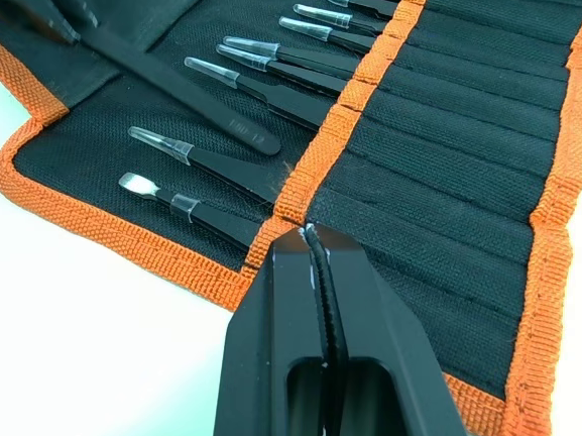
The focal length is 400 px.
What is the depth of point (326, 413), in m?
0.062
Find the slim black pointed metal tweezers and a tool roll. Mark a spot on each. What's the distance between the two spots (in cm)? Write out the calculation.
Slim black pointed metal tweezers: pixel (238, 230), depth ≈ 11.0 cm
Tool roll: pixel (444, 159), depth ≈ 11.8 cm
Gap across the image ≈ 6.4 cm
Depth gap = 11.8 - 11.0 = 0.8 cm
Straight-line distance = sqrt(gap across the image^2 + depth gap^2) = sqrt(6.4^2 + 0.8^2) = 6.4 cm
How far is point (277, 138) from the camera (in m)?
0.130
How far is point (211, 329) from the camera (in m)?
0.100
